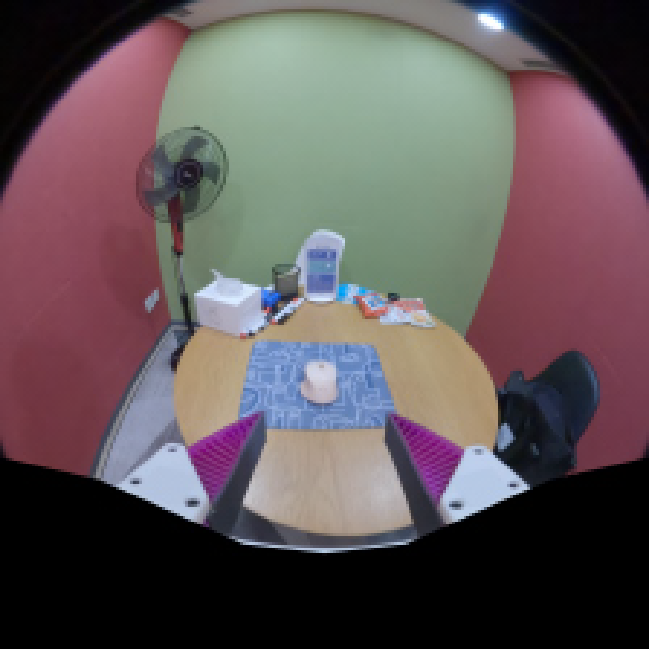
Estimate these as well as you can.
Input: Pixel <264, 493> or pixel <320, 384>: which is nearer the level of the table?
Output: Pixel <264, 493>.
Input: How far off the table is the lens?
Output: About 0.387 m.
